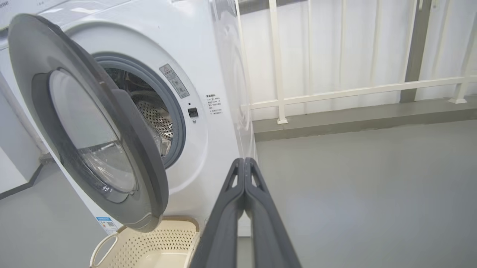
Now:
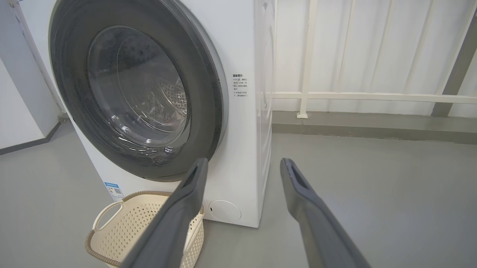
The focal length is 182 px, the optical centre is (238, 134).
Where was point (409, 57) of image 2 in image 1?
[368, 54]
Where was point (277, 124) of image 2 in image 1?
[259, 132]
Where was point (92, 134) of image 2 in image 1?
[78, 170]
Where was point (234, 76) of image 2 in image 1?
[207, 96]
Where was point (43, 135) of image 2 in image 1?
[26, 180]
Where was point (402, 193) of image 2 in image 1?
[384, 178]
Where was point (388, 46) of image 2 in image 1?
[347, 47]
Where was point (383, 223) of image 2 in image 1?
[370, 210]
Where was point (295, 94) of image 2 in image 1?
[272, 102]
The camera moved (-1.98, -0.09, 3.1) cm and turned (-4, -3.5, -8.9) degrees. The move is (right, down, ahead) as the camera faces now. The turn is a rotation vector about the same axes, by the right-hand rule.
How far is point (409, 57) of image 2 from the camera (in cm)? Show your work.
Same point in image 1: (368, 54)
Lens distortion: too large to triangulate
Depth: about 95.6 cm
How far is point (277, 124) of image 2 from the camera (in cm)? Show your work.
Same point in image 1: (259, 132)
Lens distortion: small
Without the rotation = (259, 132) rotated by (4, 3.5, 8.9) degrees = (271, 123)
Disparity in x = 271 - 277 = -6 px, too small to triangulate
Depth: about 108.3 cm
